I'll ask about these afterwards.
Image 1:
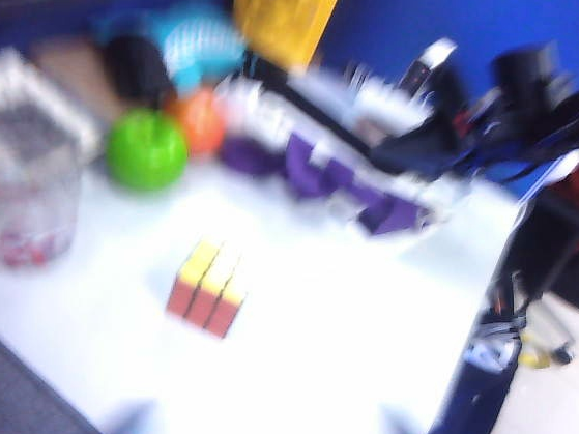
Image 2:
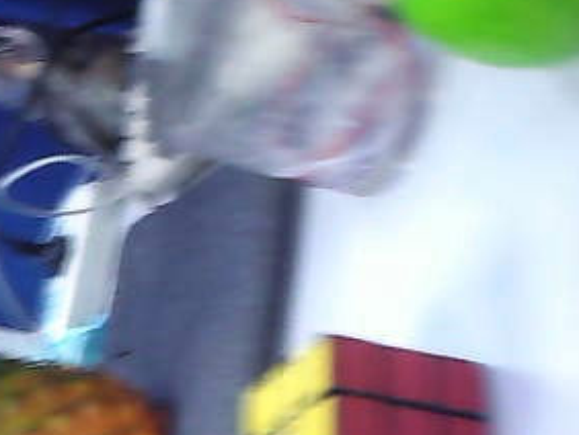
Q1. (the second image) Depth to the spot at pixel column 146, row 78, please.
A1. Around 67.4 cm

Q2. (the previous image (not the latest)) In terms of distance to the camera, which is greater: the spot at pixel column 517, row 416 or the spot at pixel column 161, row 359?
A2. The spot at pixel column 517, row 416

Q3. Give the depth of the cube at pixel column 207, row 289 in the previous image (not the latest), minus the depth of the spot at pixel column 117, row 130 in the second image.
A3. -38.1 cm

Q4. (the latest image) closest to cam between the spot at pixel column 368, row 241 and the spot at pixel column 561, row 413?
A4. The spot at pixel column 561, row 413

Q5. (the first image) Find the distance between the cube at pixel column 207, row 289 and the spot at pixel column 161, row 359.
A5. Around 6.8 cm

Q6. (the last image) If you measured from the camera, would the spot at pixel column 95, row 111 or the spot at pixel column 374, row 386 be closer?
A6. The spot at pixel column 374, row 386

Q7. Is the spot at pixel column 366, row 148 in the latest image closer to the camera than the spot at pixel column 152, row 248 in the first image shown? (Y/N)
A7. Y

